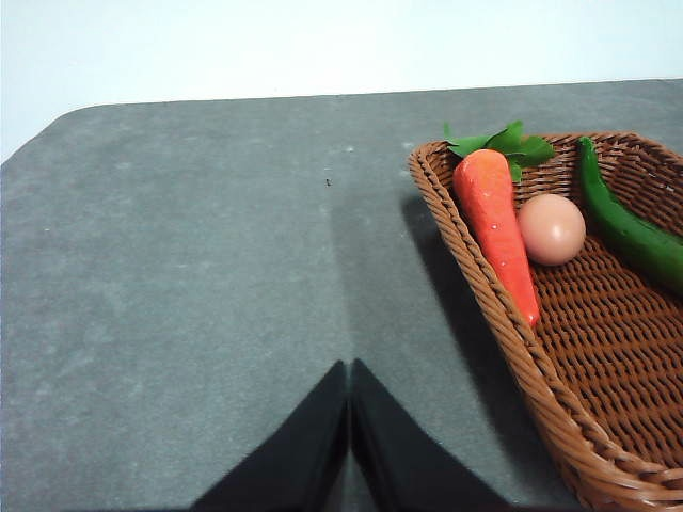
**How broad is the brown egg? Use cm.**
~4.3 centimeters

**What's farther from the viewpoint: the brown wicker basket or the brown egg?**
The brown egg

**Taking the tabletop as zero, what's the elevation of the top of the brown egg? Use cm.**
~5.2 centimeters

